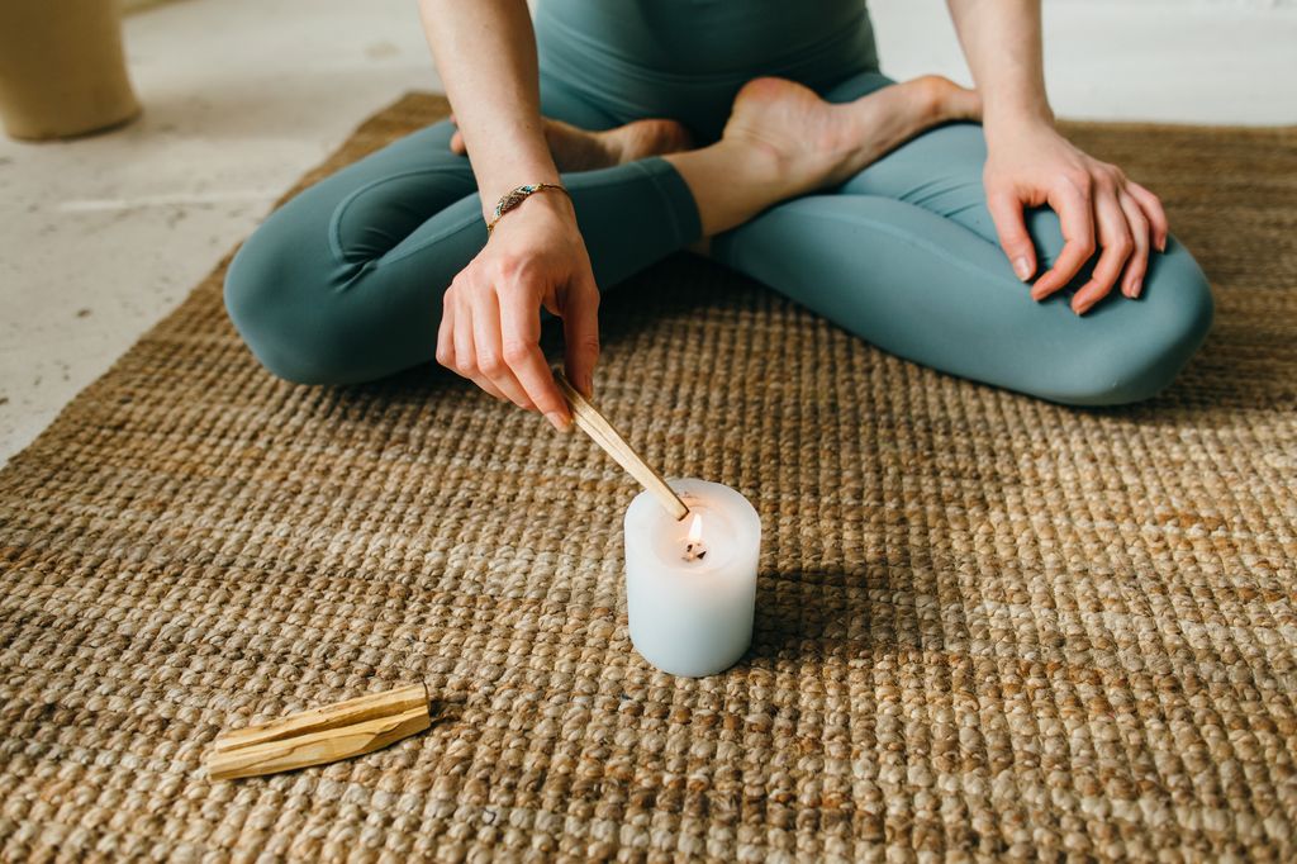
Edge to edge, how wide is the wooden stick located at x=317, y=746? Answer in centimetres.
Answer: About 1.6 centimeters across.
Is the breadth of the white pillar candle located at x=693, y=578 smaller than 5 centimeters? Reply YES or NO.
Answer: NO
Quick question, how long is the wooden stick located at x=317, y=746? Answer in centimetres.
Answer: It's about 11.4 centimeters long.
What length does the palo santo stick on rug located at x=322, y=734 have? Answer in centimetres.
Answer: It comes to about 11.2 centimeters.
